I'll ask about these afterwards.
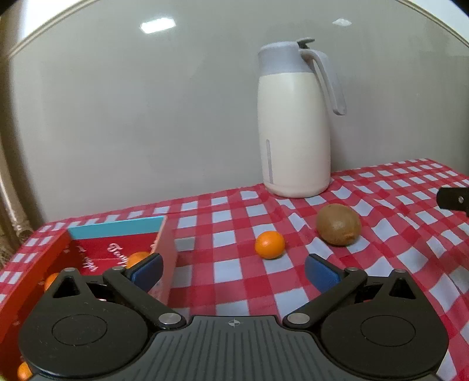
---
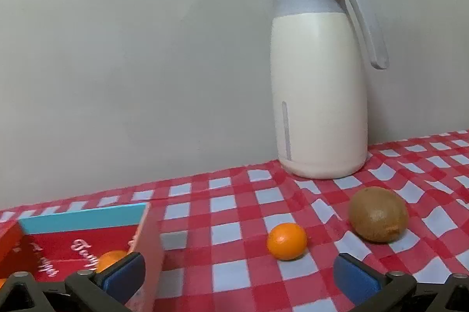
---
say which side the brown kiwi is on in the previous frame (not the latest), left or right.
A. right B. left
A
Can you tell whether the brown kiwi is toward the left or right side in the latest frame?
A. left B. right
B
